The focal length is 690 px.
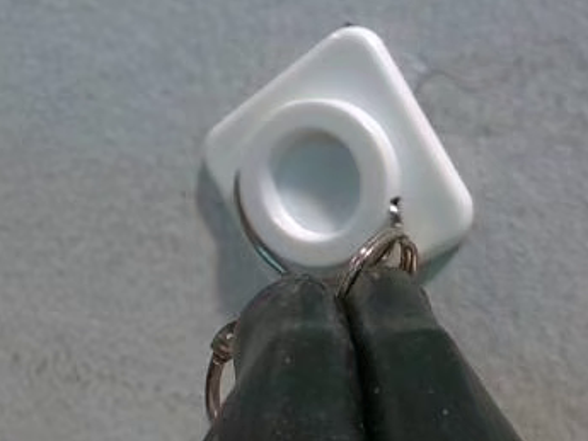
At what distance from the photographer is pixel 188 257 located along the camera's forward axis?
13.8 centimetres

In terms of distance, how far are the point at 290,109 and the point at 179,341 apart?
0.190 feet

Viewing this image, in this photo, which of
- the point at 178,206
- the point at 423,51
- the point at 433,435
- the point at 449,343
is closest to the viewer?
the point at 433,435

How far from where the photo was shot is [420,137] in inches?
4.27

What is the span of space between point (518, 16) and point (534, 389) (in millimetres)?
57

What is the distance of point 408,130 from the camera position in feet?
0.358

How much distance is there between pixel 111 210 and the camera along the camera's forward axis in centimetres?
14.6

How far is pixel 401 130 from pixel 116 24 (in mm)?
63

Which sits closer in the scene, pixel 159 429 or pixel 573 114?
pixel 573 114

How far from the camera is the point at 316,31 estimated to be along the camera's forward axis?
118mm

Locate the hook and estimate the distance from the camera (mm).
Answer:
[333, 155], 112 mm

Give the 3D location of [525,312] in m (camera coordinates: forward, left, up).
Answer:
(0.108, -0.036, -0.015)

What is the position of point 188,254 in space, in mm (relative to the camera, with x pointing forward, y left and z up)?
(138, 21, -7)

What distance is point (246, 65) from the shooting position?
0.125m

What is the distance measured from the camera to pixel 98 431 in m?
0.159

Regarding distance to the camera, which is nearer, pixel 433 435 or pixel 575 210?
pixel 433 435

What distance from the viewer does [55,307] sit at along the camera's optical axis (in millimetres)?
159

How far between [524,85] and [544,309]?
0.112 ft
